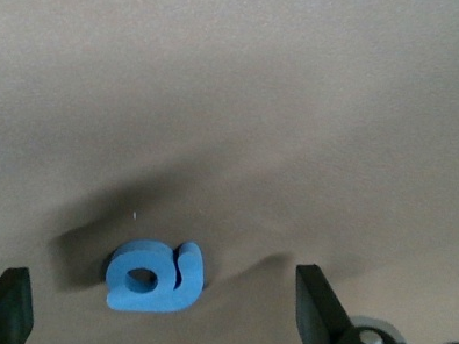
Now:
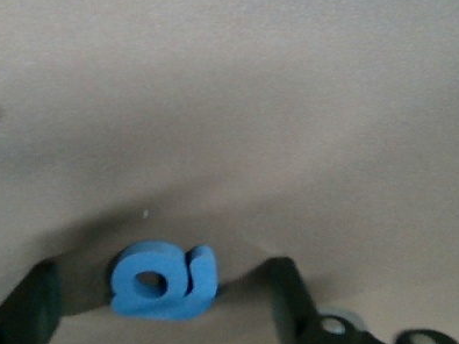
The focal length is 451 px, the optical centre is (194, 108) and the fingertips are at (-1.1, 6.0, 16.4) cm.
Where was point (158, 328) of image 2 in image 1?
[152, 319]
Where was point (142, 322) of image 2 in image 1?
[138, 314]
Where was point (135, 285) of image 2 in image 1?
[127, 281]
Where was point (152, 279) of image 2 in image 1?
[144, 275]
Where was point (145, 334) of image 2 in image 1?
[141, 325]
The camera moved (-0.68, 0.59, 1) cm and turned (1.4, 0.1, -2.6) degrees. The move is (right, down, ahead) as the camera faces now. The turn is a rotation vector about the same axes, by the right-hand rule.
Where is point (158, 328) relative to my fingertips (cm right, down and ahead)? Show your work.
Same point in image 1: (152, 319)
Lens distortion: small
Without the rotation = (152, 319) rotated by (-1.4, -0.1, 2.6) degrees = (141, 330)
Disparity in x = 141 - 158 = -17 px
Pixels from centre = 141 - 194 = -53 px
Depth = (focal length * move right - pixels from centre * move ahead) / disparity = (451 * (-0.68) - (-53) * 1) / (-17) = (-306.68 - (-53)) / (-17) = -253.68 / (-17) = 14.9 cm
Right of the camera = (x - centre x) * depth / focal length = (158 - 194) * 14.9 / 451 = -1.2 cm
Down from the camera = (y - centre y) * depth / focal length = (328 - 108) * 14.9 / 451 = 7.3 cm
From the fingertips = (right, down, depth) - fingertips = (-1.2, 7.3, 14.9) - (-1.1, 6.0, 16.4) = (-0.1, 1.3, -1.5) cm
Is that point where the fingertips would close? maybe
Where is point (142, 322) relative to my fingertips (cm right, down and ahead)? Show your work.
Same point in image 1: (138, 314)
Lens distortion: small
Without the rotation = (138, 314) rotated by (-1.4, -0.1, 2.6) degrees = (127, 325)
Disparity in x = 127 - 142 = -15 px
Pixels from centre = 127 - 194 = -67 px
Depth = (focal length * move right - pixels from centre * move ahead) / disparity = (451 * (-0.68) - (-67) * 1) / (-15) = (-306.68 - (-67)) / (-15) = -239.68 / (-15) = 16.0 cm
Right of the camera = (x - centre x) * depth / focal length = (142 - 194) * 16.0 / 451 = -1.8 cm
Down from the camera = (y - centre y) * depth / focal length = (322 - 108) * 16.0 / 451 = 7.6 cm
From the fingertips = (right, down, depth) - fingertips = (-1.8, 7.6, 16.0) - (-1.1, 6.0, 16.4) = (-0.7, 1.6, -0.4) cm
Is that point where the fingertips would close? maybe
